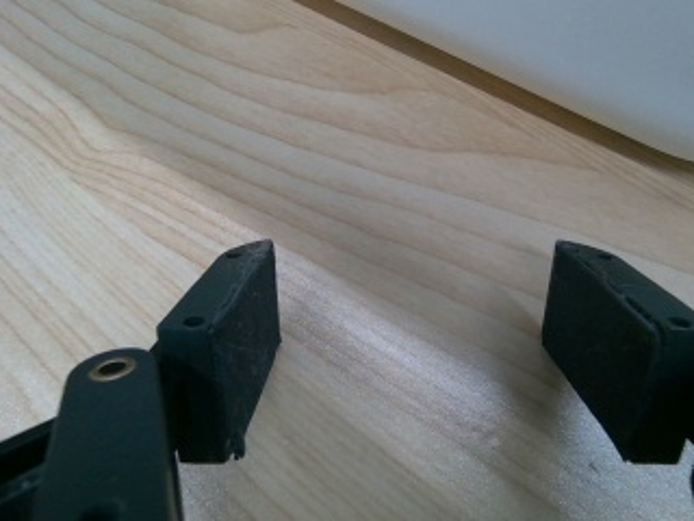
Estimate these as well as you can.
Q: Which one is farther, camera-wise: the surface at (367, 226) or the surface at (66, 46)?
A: surface at (66, 46)
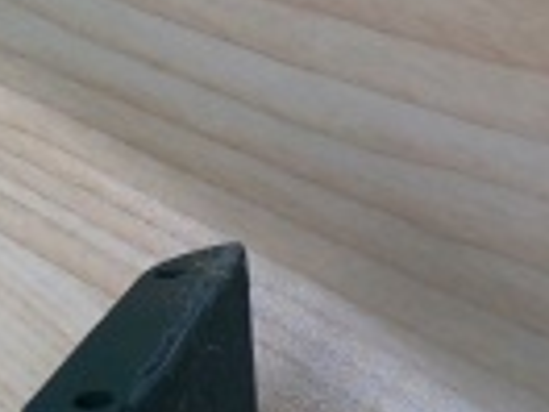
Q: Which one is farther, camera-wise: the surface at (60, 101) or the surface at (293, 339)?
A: surface at (60, 101)
